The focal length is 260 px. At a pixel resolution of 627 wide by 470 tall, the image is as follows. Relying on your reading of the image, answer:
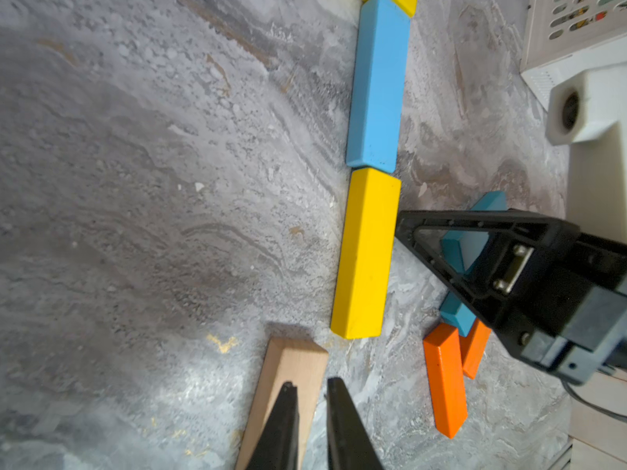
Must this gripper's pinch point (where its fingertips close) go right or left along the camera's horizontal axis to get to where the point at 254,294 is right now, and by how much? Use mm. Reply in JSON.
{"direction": "left", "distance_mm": 28}

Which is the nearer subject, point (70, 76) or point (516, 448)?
point (70, 76)

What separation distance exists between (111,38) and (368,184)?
0.389 ft

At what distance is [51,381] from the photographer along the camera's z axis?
0.087 meters

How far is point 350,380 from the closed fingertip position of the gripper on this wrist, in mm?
83

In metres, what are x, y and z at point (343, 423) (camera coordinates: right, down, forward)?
(0.008, 0.047, 0.069)

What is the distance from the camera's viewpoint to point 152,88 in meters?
0.100

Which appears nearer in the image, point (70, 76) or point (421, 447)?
point (70, 76)

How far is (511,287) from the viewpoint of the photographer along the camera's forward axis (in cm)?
13.8

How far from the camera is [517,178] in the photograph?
0.955 ft

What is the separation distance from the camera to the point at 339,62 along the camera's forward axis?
0.147 m

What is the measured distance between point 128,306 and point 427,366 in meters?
0.212

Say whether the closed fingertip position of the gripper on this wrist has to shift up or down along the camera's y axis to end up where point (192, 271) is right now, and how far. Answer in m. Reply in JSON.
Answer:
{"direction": "up", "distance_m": 0.038}

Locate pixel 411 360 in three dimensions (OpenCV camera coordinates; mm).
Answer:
(76, 91, 202)

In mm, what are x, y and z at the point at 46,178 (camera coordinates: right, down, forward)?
(-86, -17, 85)

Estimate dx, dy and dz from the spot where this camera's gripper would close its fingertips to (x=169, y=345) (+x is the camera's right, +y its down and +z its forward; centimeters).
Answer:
(-5.9, -1.0, 1.3)

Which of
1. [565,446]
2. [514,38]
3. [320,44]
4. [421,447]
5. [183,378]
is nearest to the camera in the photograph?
[183,378]

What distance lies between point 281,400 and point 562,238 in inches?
5.80

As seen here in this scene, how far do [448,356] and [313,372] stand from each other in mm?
131

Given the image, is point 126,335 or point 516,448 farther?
point 516,448

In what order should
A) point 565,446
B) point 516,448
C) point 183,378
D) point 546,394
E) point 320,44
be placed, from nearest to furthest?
point 183,378 → point 320,44 → point 516,448 → point 546,394 → point 565,446

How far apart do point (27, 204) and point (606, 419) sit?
2.784ft

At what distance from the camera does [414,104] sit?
186 millimetres

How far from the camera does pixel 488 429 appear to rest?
290 millimetres

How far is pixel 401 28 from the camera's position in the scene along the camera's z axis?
0.151m

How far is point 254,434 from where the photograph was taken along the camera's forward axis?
12.2 centimetres

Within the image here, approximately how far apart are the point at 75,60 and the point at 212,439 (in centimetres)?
14.9
